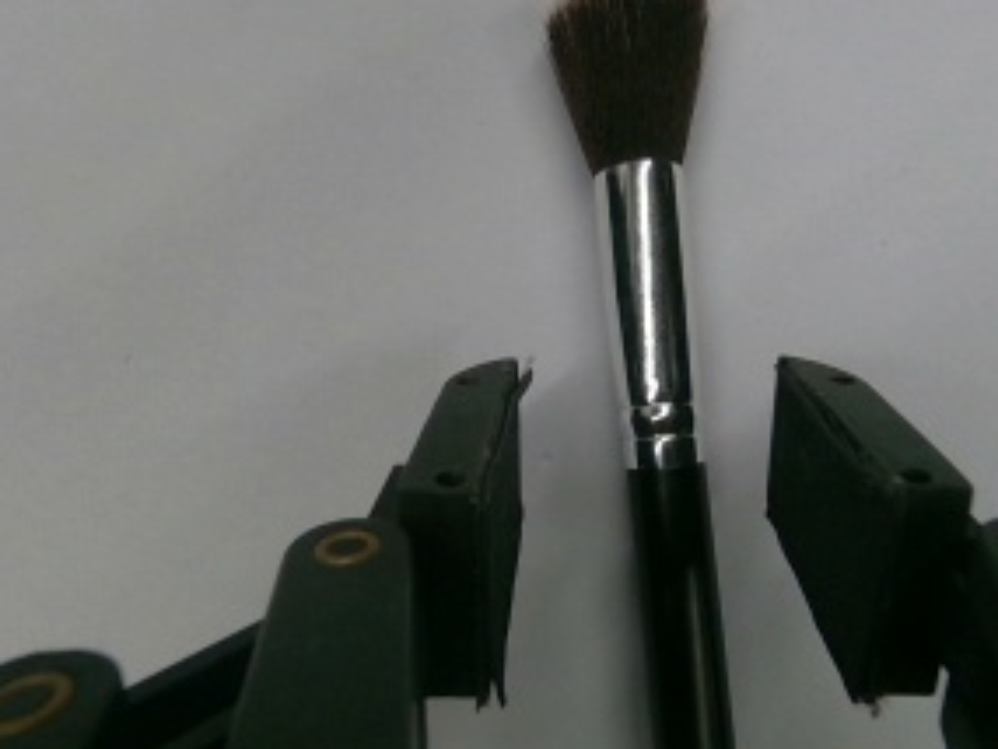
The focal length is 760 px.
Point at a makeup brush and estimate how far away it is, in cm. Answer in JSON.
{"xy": [625, 26], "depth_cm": 11.5}
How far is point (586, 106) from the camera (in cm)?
12.1
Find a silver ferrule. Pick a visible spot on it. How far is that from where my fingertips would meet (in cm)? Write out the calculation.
Where the fingertips would meet: pixel (633, 428), depth ≈ 11.4 cm
Silver ferrule: pixel (635, 187), depth ≈ 11.5 cm
Ahead = object depth - fingertip depth = 11.5 - 11.4 = 0.1 cm
Right of the fingertips ≈ 0.1 cm
Down from the fingertips ≈ -3.6 cm
Total distance = √(ahead² + right² + down²) = √(0.1² + 0.1² + (-3.6)²) = 3.6 cm
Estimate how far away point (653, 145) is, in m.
0.119
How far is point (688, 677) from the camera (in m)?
0.094
